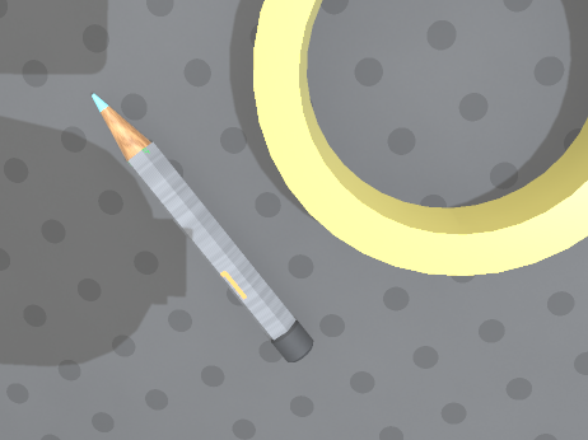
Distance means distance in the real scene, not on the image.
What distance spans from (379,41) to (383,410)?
110 millimetres

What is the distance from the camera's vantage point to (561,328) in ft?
0.62

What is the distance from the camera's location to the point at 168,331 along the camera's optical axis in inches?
7.95

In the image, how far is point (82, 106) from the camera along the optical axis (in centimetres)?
18.4

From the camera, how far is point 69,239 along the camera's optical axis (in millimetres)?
196

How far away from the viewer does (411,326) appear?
0.19 m

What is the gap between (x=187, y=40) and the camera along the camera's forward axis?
176mm

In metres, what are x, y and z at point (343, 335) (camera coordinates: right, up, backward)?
(0.015, -0.034, -0.197)

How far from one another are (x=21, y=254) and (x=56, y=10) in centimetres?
7.3

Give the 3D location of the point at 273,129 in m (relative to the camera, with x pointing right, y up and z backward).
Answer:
(-0.005, 0.022, -0.157)

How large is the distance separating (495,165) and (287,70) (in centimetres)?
6.5

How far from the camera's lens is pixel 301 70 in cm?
15.7

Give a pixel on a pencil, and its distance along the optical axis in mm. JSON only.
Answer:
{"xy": [208, 237], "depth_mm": 182}

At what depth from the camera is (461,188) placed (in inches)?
7.11
